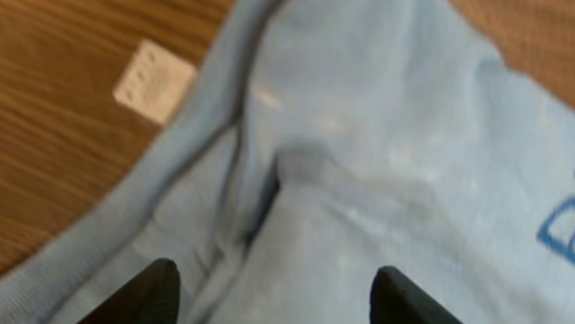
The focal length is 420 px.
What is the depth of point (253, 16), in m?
0.165
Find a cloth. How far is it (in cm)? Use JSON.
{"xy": [361, 151], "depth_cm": 16.7}
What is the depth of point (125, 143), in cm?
16.8
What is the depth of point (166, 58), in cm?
16.5
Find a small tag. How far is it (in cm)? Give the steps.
Location: (157, 76)
Edge pixels: (138, 112), (171, 53)
Size in pixels = sqrt((171 - 138)**2 + (112 - 53)**2) = 68 px
Physical size ~ 2.7 cm
Depth = focal length * physical size / size in pixels = 420 * 2.7 / 68 = 16.7 cm
